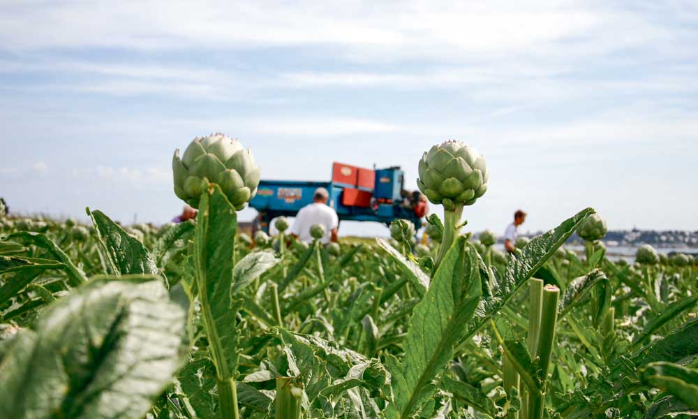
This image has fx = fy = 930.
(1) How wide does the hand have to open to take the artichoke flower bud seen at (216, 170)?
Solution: Measured across, the artichoke flower bud seen at (216, 170) comes to 0.11 m.
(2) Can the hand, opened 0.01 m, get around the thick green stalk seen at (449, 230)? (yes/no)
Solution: no
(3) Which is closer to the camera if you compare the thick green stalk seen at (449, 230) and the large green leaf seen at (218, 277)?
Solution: The nearer to the camera, of the thick green stalk seen at (449, 230) and the large green leaf seen at (218, 277), is the large green leaf.
